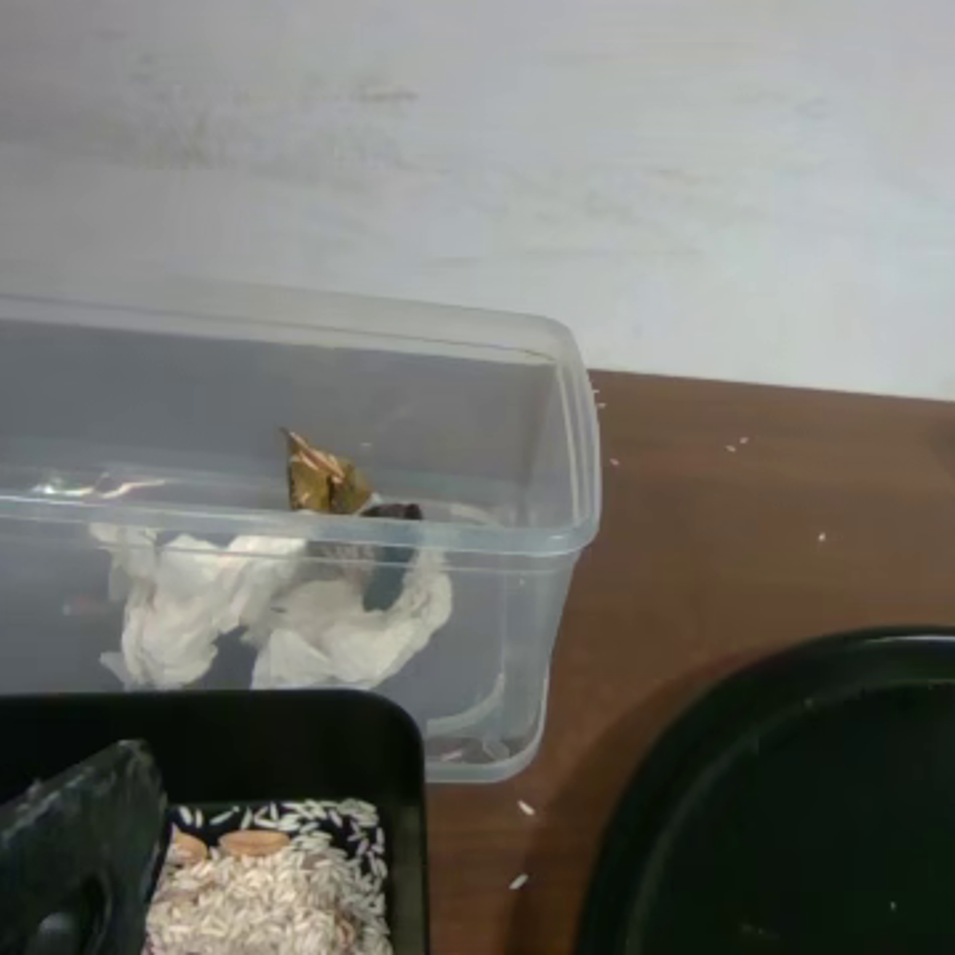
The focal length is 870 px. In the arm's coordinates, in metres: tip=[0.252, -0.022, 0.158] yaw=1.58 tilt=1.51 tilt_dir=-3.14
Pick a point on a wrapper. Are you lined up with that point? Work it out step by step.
Wrapper: pixel (327, 478)
Where the gripper would land if lowered straight down: below the picture
Error right in the picture ≈ -0.103 m
Error up in the picture ≈ 0.278 m
Picture right, in the arm's axes = (cos(yaw), sin(yaw)) = (cos(1.58), sin(1.58)) = (-0.009, 1.000)
Picture up, in the arm's axes = (-sin(yaw), cos(yaw)) = (-1.000, -0.009)
Move = error right · picture right + error up · picture up = -0.103 · (-0.009, 1.000) + 0.278 · (-1.000, -0.009) = (-0.277, -0.106) m
Target = tip + move = (0.252, -0.022) + (-0.277, -0.106) = (-0.025, -0.128) m
Distance to move = √((-0.277)² + (-0.106)²) = 0.297 m
Lined up (within 0.02 m)? 0.297 ≥ 0.02, so no
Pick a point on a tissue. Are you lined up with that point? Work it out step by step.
Tissue: pixel (274, 608)
Where the gripper would land if lowered straight down: below the picture
Error right in the picture ≈ -0.083 m
Error up in the picture ≈ 0.142 m
Picture right, in the arm's axes = (cos(yaw), sin(yaw)) = (cos(1.58), sin(1.58)) = (-0.009, 1.000)
Picture up, in the arm's axes = (-sin(yaw), cos(yaw)) = (-1.000, -0.009)
Move = error right · picture right + error up · picture up = -0.083 · (-0.009, 1.000) + 0.142 · (-1.000, -0.009) = (-0.141, -0.084) m
Target = tip + move = (0.252, -0.022) + (-0.141, -0.084) = (0.111, -0.106) m
Distance to move = √((-0.141)² + (-0.084)²) = 0.164 m
Lined up (within 0.02 m)? 0.164 ≥ 0.02, so no
